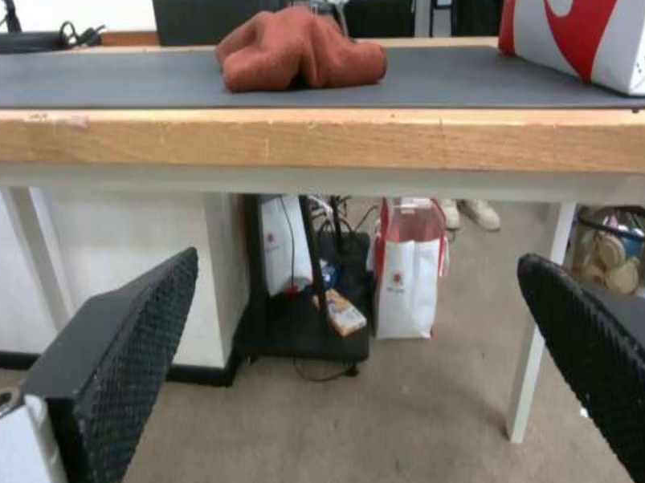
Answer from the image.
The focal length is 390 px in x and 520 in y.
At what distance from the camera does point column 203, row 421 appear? Looks like 107.8 centimeters.
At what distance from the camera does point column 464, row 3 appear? Looks like 162.2 centimeters.
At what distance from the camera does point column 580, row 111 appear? Looks like 23.5 centimeters.
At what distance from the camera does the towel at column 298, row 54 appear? Looks like 28.2 centimeters.
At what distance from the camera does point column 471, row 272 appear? Looks like 158.4 centimeters.
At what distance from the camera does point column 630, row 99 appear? Looks like 24.5 centimeters.
